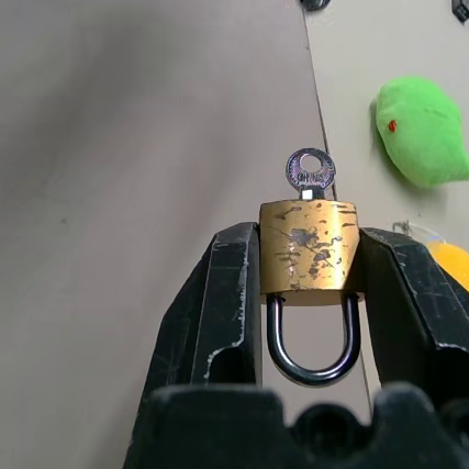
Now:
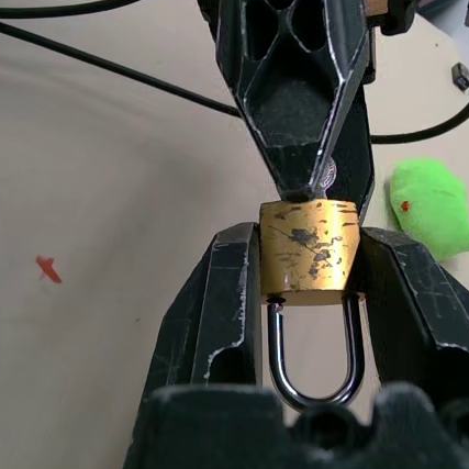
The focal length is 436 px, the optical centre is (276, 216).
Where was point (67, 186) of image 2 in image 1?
out of view
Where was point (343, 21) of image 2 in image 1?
moved
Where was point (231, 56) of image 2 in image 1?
moved
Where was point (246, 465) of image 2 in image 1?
on the gripper
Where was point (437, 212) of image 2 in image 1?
[427, 133]
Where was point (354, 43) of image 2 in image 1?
moved
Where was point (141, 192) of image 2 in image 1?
[74, 77]
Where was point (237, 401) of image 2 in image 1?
on the gripper
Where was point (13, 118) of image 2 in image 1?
out of view
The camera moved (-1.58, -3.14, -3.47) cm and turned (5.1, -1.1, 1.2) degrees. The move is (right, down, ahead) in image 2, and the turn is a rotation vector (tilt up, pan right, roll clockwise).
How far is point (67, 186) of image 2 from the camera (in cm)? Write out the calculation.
Match in image 1: out of view, so can't triangulate
Depth ≈ 21.9 cm
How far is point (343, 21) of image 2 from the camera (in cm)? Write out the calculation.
Match in image 1: it moved, so can't triangulate
Depth ≈ 8.0 cm
